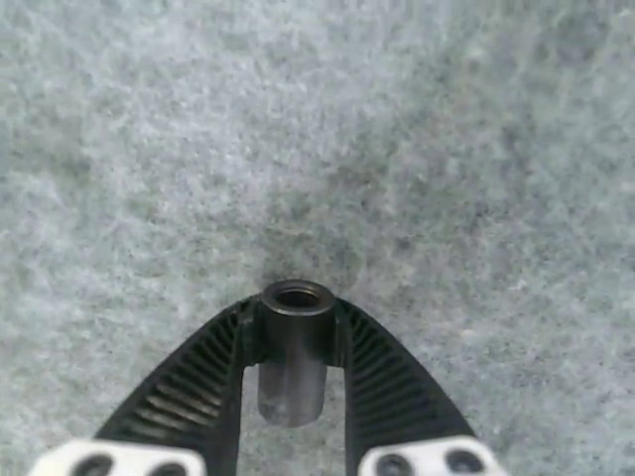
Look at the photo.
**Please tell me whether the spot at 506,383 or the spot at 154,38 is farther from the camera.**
spot at 506,383

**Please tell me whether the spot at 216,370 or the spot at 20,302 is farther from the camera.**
spot at 20,302

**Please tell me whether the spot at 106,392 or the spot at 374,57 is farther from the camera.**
spot at 106,392

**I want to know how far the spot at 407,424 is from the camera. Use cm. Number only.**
8.3

